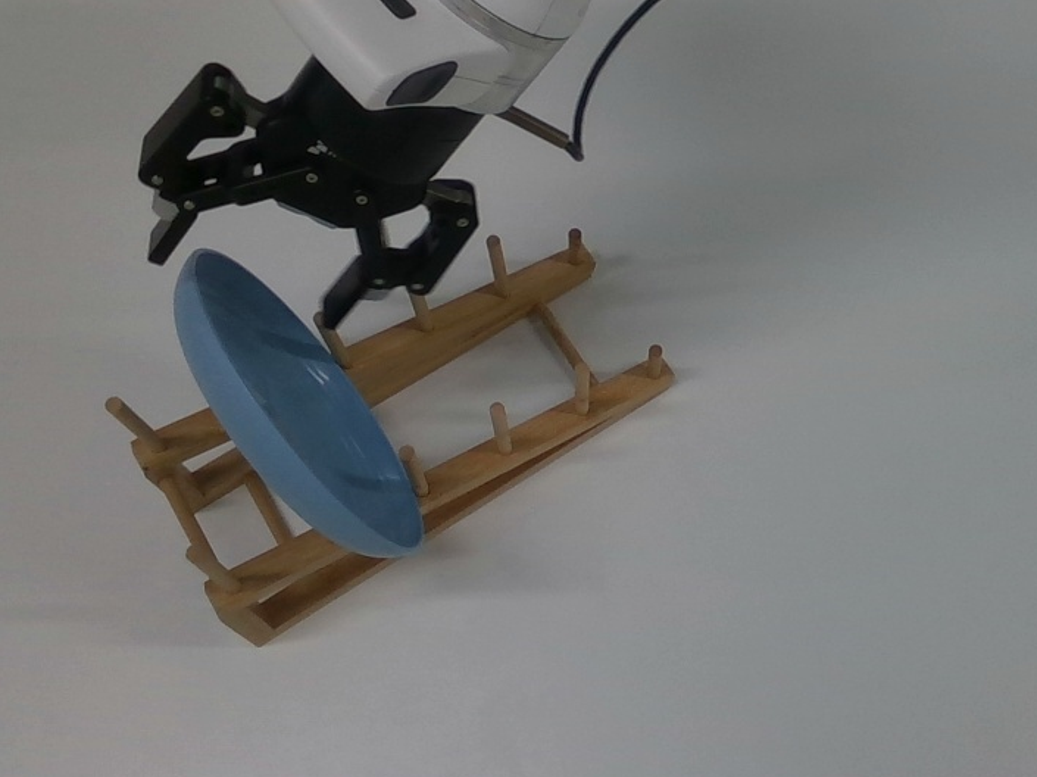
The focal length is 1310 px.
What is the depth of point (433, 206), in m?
0.629
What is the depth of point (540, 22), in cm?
53.1
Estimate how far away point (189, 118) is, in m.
0.561
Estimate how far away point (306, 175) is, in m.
0.583
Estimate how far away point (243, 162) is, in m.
0.604
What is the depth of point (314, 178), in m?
0.585
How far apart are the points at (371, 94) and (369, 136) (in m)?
0.069
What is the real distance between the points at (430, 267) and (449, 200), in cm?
3.8
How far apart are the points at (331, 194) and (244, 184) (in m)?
0.039
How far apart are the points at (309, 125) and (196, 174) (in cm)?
7.5
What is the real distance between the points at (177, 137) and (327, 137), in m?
0.067
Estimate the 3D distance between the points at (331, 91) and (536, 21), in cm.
9.5
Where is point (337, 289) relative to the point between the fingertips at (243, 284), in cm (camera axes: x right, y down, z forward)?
4.3, 0.2, 1.6
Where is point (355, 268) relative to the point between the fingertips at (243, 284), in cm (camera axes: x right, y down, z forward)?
5.3, -0.8, 0.7
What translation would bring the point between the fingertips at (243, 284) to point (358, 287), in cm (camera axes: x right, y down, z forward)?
5.6, 0.1, 0.1
